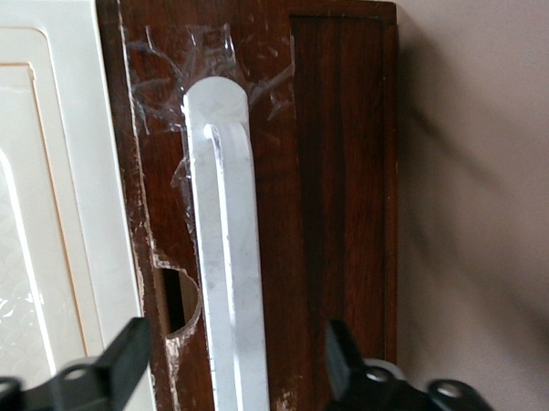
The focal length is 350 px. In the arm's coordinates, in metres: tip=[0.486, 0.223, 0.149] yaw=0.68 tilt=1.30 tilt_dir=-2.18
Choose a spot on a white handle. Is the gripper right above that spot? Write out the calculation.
White handle: pixel (215, 103)
Going straight down, the gripper lands at: (233, 310)
Error right in the picture ≈ -0.029 m
Error up in the picture ≈ 0.089 m
Picture right, in the arm's axes = (cos(yaw), sin(yaw)) = (cos(0.68), sin(0.68)) = (0.778, 0.629)
Picture up, in the arm's axes = (-sin(yaw), cos(yaw)) = (-0.629, 0.778)
Move = error right × picture right + error up × picture up = -0.029 × (0.778, 0.629) + 0.089 × (-0.629, 0.778) = (-0.079, 0.051) m
Goal = tip + move = (0.486, 0.223) + (-0.079, 0.051) = (0.407, 0.274) m
Length of the move = √((-0.079)² + 0.051²) = 0.094 m
Lined up (within 0.02 m)? 0.094 ≥ 0.02, so no
